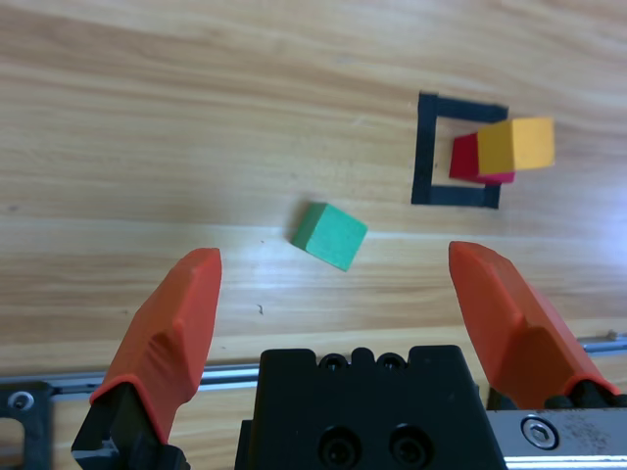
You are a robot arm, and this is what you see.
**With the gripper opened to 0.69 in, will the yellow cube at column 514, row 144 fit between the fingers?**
No

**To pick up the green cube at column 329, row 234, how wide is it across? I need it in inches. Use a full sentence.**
The green cube at column 329, row 234 is approximately 2.0 in in width.

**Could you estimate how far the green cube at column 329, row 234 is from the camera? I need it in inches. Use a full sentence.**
From the viewpoint of this photo, the green cube at column 329, row 234 is 11.6 in away.

